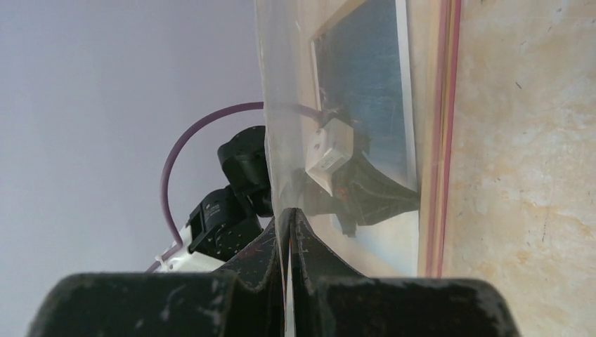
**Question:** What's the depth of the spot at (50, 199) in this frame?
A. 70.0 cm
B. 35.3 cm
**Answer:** A

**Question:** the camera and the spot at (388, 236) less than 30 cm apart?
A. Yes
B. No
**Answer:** B

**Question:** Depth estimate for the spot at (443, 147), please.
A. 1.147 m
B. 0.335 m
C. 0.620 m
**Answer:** B

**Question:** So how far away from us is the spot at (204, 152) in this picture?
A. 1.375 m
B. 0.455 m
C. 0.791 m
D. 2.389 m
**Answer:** C

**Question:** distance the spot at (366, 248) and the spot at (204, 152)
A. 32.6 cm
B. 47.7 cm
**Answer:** B

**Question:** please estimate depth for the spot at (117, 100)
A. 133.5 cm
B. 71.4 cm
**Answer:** B

